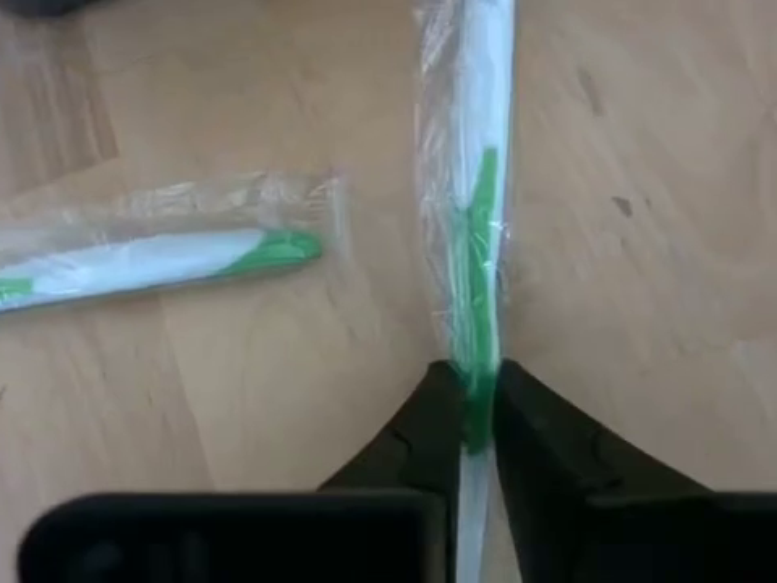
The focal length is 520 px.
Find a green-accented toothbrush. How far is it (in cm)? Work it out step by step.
Position in the image: (165, 259)
Endpoints: (104, 244), (112, 292)
Apparent size = √((112 - 104)² + (292 - 244)²) = 49 px
Real size ≈ 1.0 cm
Depth = focal length · real size / apparent size = 520 · 1.0 / 49 = 10.6 cm
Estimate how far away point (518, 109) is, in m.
0.111
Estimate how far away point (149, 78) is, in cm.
11.5
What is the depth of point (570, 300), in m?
0.108
